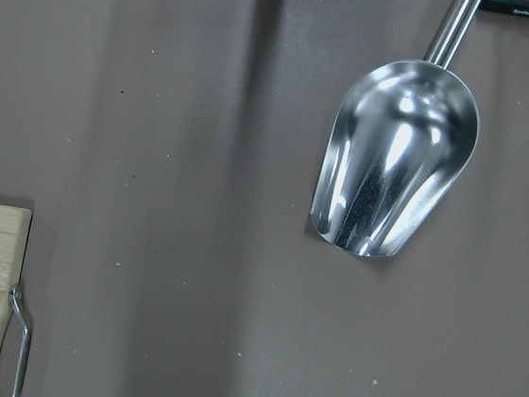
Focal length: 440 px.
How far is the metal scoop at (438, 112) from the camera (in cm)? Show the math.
Physical size ≈ 8.6 cm
Edge pixels: (375, 70), (477, 139)
Size in the image = sqrt((477 - 375)^2 + (139 - 70)^2) = 123 px
Depth = focal length * physical size / size in the image = 440 * 8.6 / 123 = 30.8 cm
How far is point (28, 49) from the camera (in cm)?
38.1
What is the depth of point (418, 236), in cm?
34.0
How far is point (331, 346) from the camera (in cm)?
33.4
